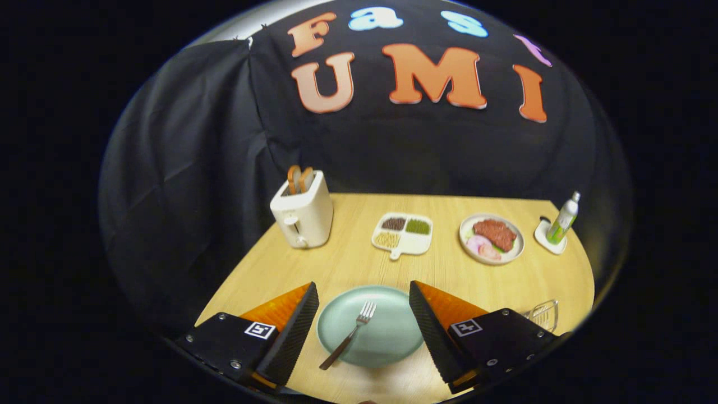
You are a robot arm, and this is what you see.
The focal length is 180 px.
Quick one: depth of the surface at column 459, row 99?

0.48 metres

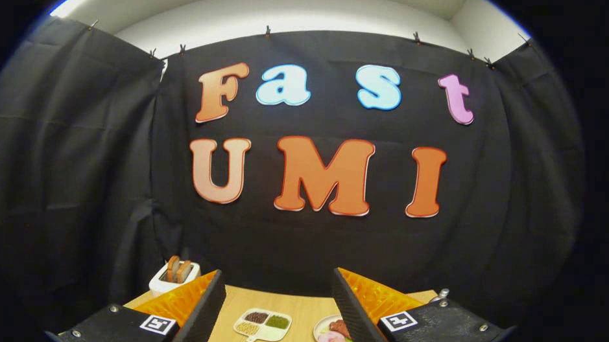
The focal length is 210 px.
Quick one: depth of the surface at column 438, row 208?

0.74 metres

